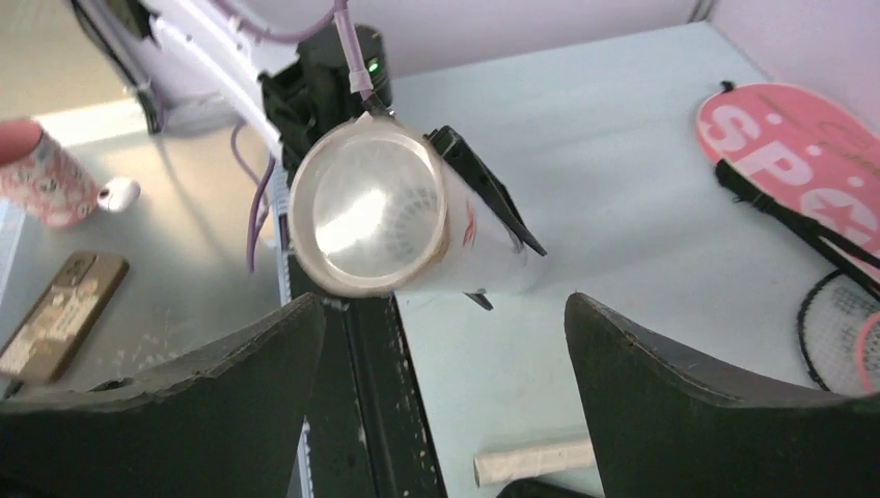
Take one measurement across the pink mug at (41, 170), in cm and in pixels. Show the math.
Physical size ≈ 8.7 cm
Opposite edges: (12, 202), (62, 149)
Apparent size = √((62 − 12)² + (202 − 149)²) = 73 px
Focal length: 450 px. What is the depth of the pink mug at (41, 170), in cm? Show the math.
Distance from the camera = focal length × physical size / apparent size = 450 × 8.7 / 73 = 53.6 cm
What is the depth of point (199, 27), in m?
0.421
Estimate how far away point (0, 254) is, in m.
0.587
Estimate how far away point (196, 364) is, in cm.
8.9
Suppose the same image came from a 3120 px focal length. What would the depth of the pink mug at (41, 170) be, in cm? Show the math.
Distance from the camera = focal length × physical size / apparent size = 3120 × 8.7 / 73 = 371.8 cm
